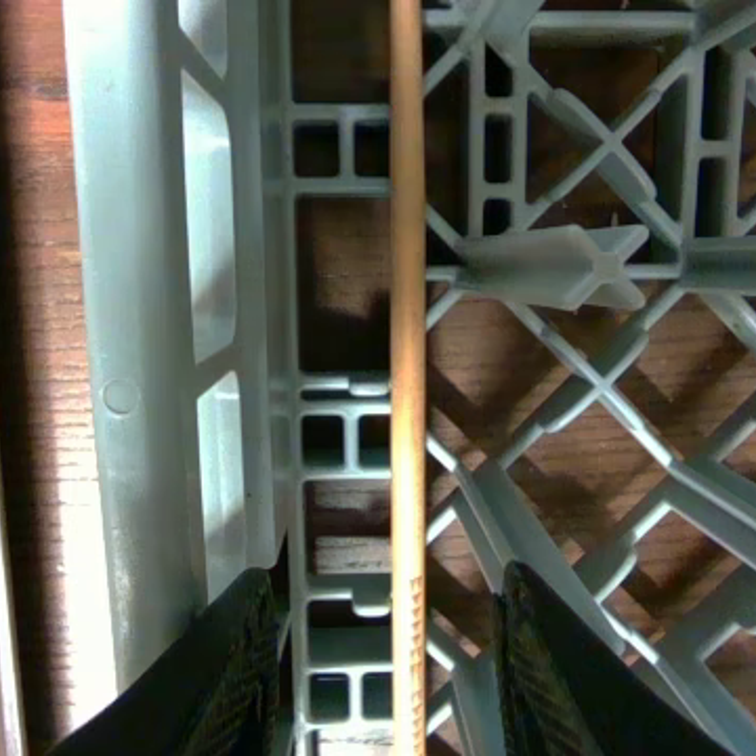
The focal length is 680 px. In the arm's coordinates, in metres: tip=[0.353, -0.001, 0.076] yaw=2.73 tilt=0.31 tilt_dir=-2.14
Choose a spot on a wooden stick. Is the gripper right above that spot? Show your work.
Wooden stick: at (414, 416)
Where the gripper would land: (359, 487)
Error right in the image ≈ 0.013 m
Error up in the image ≈ 0.018 m
Image right, in the arm's axes = (cos(yaw), sin(yaw)) = (cos(2.73), sin(2.73)) = (-0.916, 0.400)
Image up, in the arm's axes = (-sin(yaw), cos(yaw)) = (-0.400, -0.916)
Move = error right * image right + error up * image up = 0.013 * (-0.916, 0.400) + 0.018 * (-0.400, -0.916) = (-0.019, -0.011) m
Target = tip + move = (0.353, -0.001) + (-0.019, -0.011) = (0.334, -0.012) m
Length of the move = sqrt((-0.019)^2 + (-0.011)^2) = 0.022 m
Lined up (within 0.02 m)? 0.022 >= 0.02, so no
